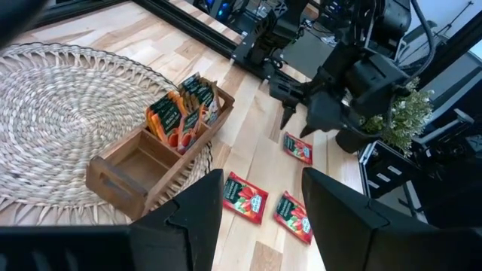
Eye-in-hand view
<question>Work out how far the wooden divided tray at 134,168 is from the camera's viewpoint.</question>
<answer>326 mm</answer>
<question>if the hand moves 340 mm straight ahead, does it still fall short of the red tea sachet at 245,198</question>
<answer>no</answer>
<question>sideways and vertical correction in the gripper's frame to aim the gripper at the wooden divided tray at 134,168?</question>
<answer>left by 155 mm, then down by 95 mm</answer>
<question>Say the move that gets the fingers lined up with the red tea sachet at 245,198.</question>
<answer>left by 6 mm, then down by 168 mm</answer>
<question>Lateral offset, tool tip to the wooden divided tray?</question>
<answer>left by 155 mm</answer>
